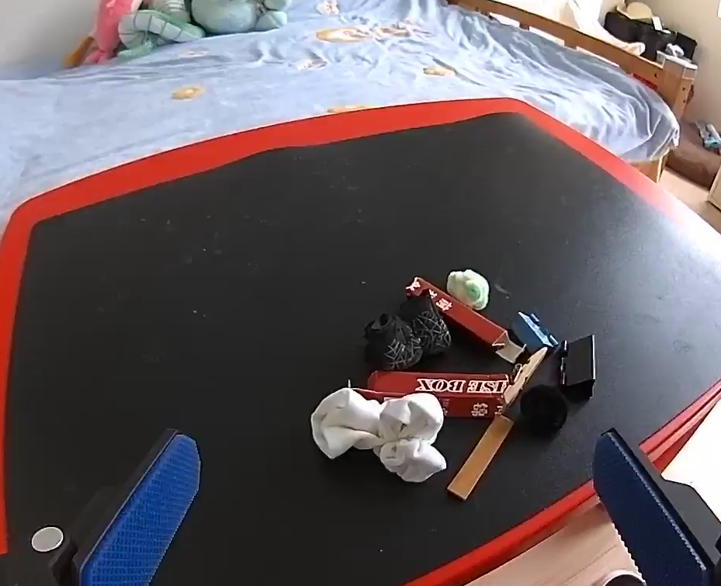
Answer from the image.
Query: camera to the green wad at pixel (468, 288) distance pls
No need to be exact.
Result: 333 millimetres.
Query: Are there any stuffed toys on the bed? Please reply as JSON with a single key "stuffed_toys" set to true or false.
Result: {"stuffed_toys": true}
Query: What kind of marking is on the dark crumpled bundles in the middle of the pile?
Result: Thin pale lines
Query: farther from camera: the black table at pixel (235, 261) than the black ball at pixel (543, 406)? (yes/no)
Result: Yes.
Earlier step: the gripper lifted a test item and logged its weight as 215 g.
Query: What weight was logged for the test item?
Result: 215 g
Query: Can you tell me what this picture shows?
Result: A gripper with blue pads reaches over a black table with a red edge, where a small pile of boxes, bundled cloth and other odds and ends sits in front of a bed.
